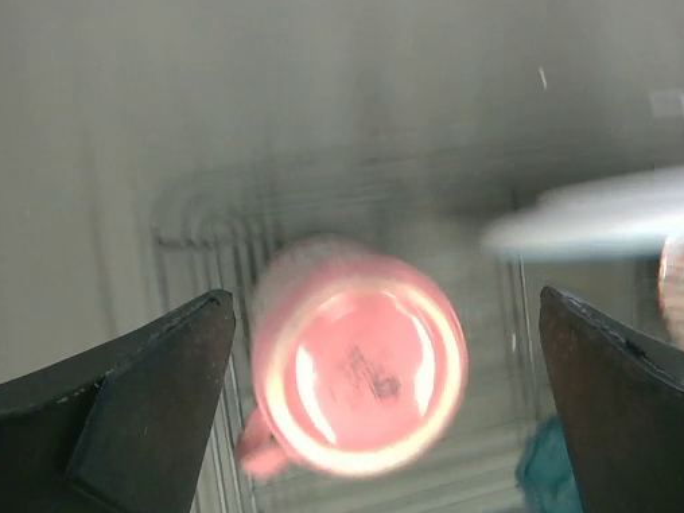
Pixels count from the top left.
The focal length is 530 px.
gripper tip distance to the pink cup at 358,374 (centimetres):
6.7
